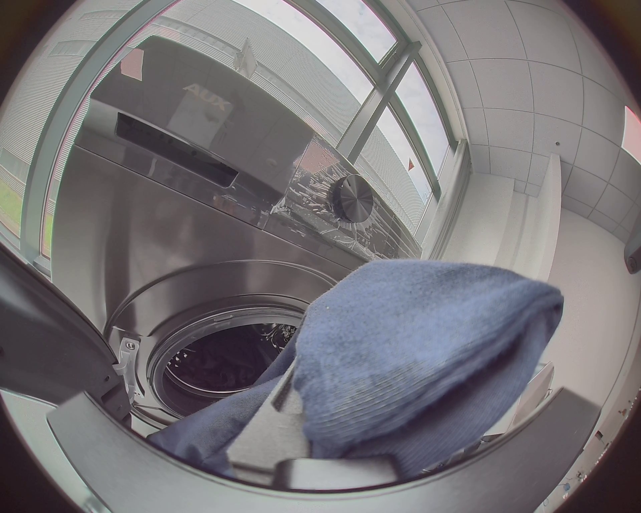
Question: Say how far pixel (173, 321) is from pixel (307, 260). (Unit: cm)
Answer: 17.4 centimeters

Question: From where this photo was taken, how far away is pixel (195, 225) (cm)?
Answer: 13.0 centimeters

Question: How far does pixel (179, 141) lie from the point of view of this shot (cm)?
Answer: 9.3 centimeters

